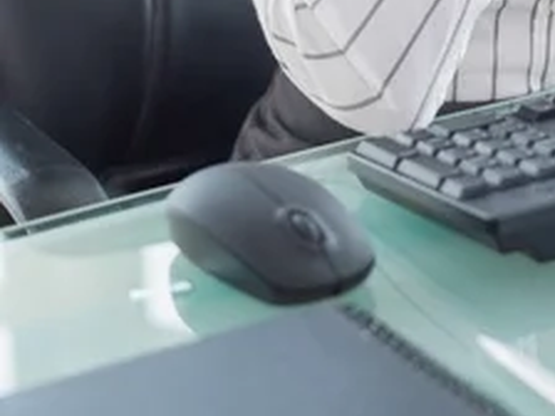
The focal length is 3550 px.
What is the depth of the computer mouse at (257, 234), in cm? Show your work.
Edges: (176, 188), (365, 279)
Real span ~ 7.3 cm
Span in pixels = sqrt((365 - 176)**2 + (279 - 188)**2) = 210 px
Distance from the camera = focal length * real span / span in pixels = 3550 * 7.3 / 210 = 123.4 cm
